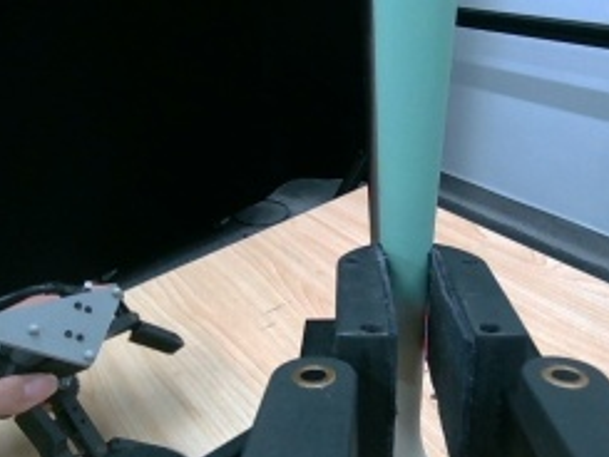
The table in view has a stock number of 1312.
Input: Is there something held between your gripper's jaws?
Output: Yes, a long object is held upright between them.
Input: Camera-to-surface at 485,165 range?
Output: About 1.79 m.
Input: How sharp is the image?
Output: Slightly soft and low-resolution.
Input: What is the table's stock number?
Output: The table's stock number is 1312.
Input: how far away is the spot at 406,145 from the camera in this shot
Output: Depth: 0.08 m.
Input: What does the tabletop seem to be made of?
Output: It seems to be made of wood or a wood-look laminate.
